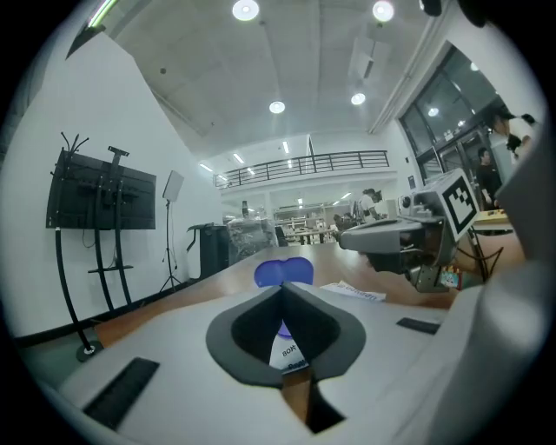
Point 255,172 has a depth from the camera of 559 cm.
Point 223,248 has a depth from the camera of 196 cm.
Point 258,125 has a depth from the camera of 484 cm.
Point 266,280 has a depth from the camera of 20 cm.
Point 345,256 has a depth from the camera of 52 cm.
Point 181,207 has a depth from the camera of 203 cm.
